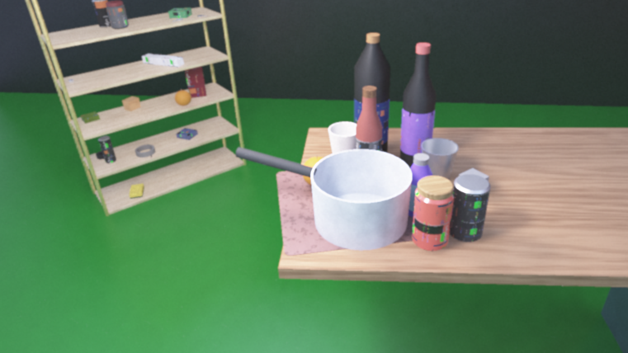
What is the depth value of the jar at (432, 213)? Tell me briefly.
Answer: Looks like 83.7 centimeters.
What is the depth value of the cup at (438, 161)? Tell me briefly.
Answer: Looks like 104.4 centimeters.
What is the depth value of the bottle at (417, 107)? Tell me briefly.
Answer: Looks like 105.8 centimeters.
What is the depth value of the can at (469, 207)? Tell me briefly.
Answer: Looks like 86.1 centimeters.
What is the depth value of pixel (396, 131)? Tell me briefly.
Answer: Looks like 132.9 centimeters.
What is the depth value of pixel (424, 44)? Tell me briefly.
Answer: Looks like 101.6 centimeters.
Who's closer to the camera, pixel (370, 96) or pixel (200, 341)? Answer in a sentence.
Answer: Pixel (370, 96) is nearer the lens.
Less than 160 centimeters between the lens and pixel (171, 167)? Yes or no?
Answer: no
